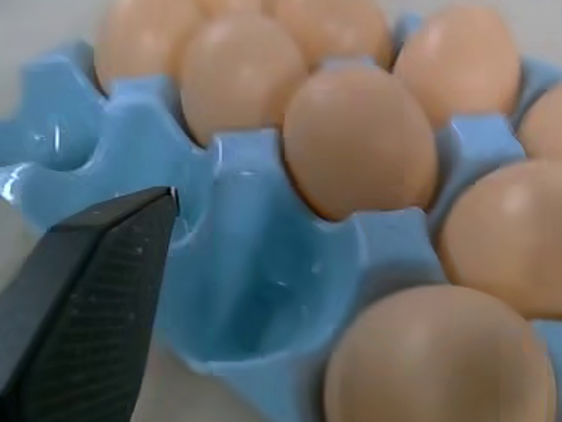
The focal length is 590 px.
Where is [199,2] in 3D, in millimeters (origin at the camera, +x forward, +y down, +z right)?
(202, -72, -28)

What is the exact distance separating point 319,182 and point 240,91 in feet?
0.131

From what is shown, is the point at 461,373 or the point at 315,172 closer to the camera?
the point at 461,373

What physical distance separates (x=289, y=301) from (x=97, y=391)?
0.082 metres

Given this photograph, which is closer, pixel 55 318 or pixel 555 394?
pixel 55 318

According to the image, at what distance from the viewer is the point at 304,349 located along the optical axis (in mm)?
128

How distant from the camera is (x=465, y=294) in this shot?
0.118 m

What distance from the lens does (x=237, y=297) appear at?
153 millimetres

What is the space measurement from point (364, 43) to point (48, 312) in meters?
0.149

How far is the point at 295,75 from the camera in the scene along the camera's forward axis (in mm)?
177

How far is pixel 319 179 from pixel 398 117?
0.027 metres

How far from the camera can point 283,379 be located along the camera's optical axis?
0.405 feet

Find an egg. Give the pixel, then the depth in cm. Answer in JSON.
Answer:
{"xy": [439, 392], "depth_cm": 10.4}

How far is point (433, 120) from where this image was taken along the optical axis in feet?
0.554

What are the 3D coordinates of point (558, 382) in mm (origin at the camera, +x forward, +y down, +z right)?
(117, 35, 56)

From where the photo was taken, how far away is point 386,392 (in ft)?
0.353

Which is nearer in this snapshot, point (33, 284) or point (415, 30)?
point (33, 284)

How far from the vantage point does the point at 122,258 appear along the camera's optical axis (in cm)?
8.1
